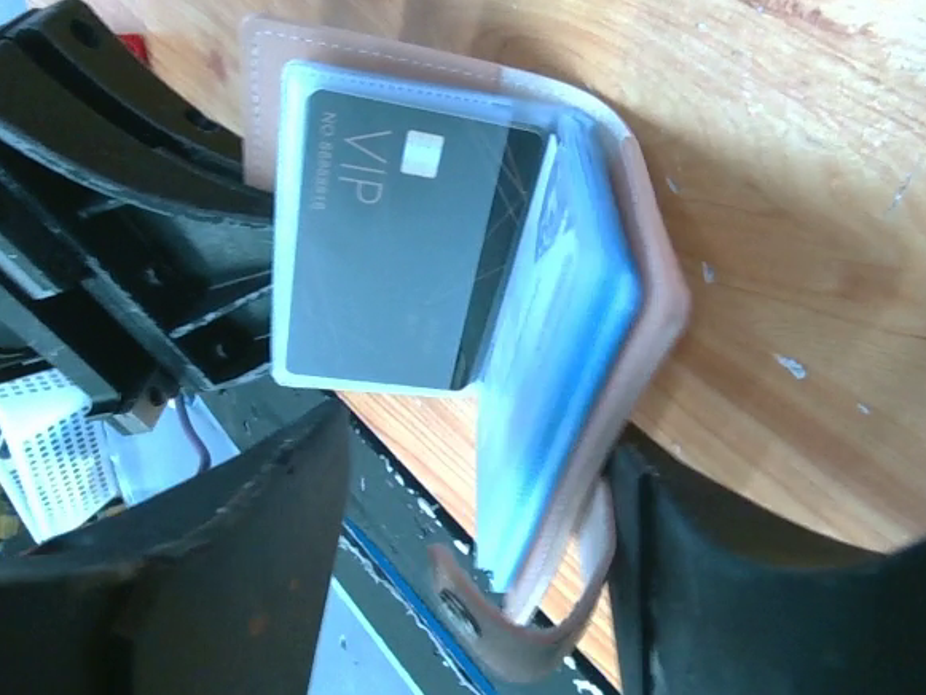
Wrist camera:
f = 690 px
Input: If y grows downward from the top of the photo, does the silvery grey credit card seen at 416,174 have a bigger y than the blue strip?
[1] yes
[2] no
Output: [2]
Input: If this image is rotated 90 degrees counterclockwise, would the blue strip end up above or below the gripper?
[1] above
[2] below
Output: [2]
